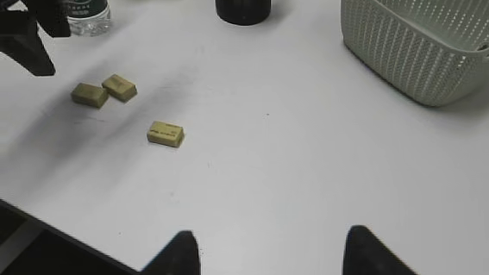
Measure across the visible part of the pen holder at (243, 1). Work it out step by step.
True size ≈ 7.7 cm
Edge pixels: (215, 3), (271, 3)
Size in pixels = 271 - 215 = 56 px
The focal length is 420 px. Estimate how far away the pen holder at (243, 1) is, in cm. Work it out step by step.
Distance = focal length × true size / size in pixels = 420 × 7.7 / 56 = 57.8 cm
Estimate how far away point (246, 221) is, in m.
0.39
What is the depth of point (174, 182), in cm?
41.4
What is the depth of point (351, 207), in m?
0.41
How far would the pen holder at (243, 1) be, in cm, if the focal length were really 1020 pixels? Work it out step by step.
Distance = focal length × true size / size in pixels = 1020 × 7.7 / 56 = 140.2 cm
